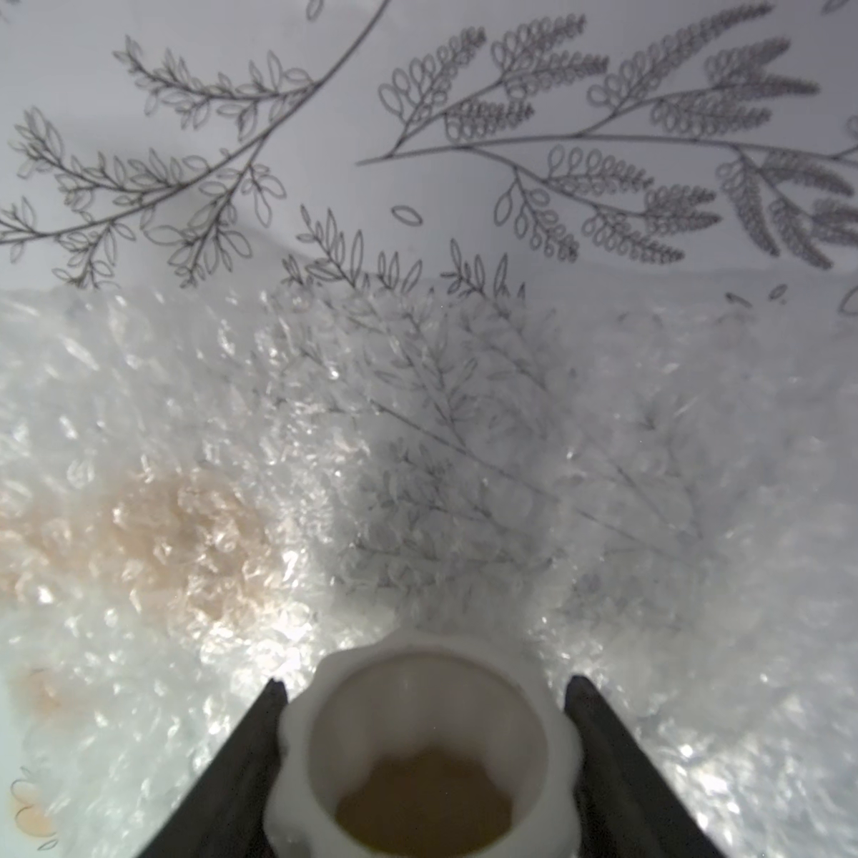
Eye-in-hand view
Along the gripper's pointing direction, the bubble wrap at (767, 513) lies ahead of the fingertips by 0.8 inches.
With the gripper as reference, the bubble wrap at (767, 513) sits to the right.
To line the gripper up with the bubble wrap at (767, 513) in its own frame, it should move 2.7 inches to the right and 1.2 inches up.
